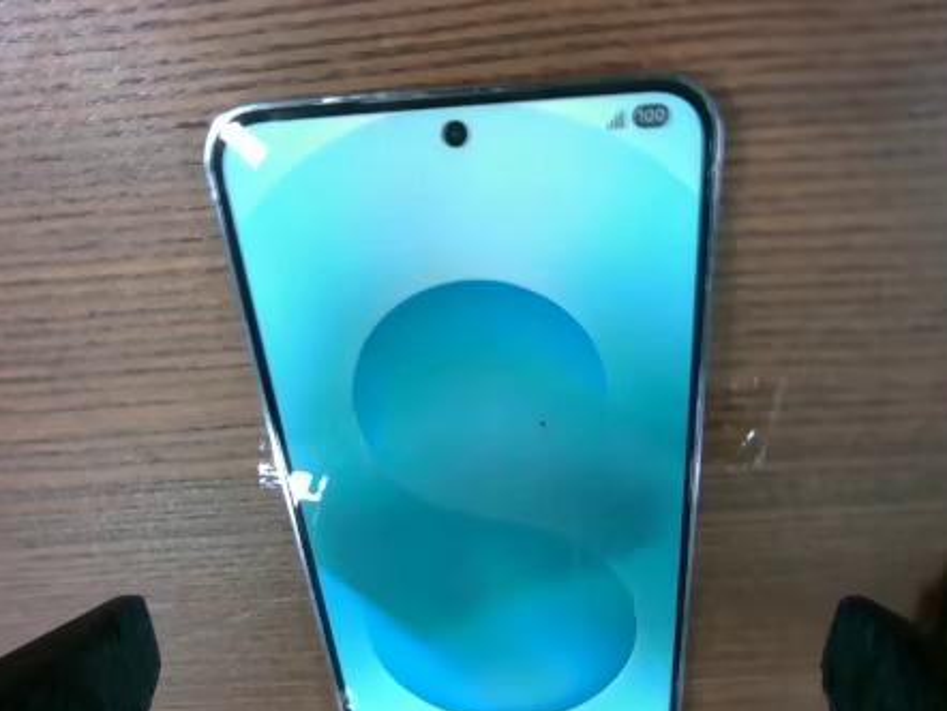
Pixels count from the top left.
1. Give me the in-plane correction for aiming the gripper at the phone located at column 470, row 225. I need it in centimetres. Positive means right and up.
-0.3, 4.9
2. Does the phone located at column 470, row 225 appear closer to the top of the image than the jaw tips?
yes
